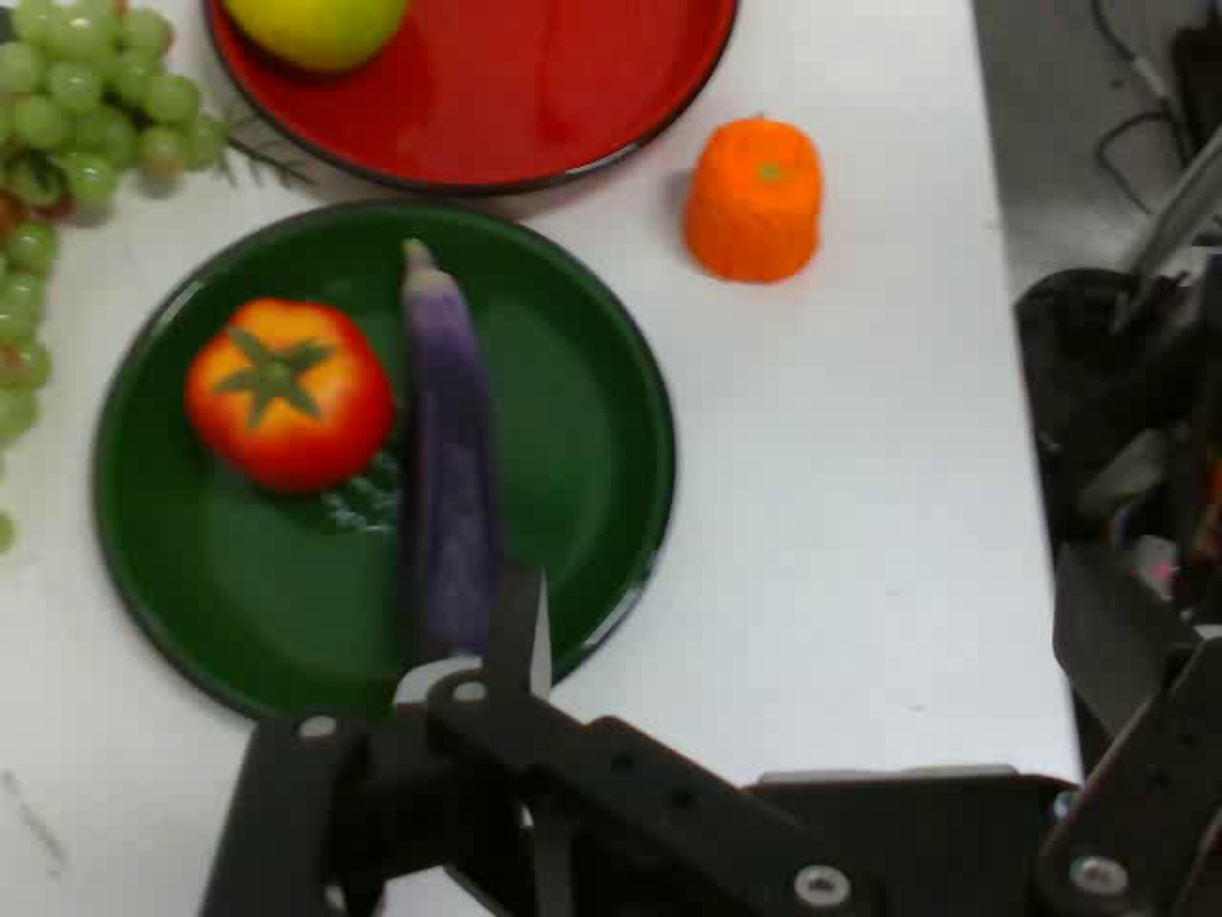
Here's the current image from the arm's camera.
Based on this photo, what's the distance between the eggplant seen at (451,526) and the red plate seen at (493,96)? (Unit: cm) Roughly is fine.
~23 cm
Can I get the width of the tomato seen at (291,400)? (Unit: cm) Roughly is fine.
The tomato seen at (291,400): about 7 cm.
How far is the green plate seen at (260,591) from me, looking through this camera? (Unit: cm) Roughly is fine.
It's 45 cm away.
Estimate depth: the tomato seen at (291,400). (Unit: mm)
Around 418 mm.
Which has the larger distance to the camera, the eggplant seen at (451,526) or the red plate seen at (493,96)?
the red plate
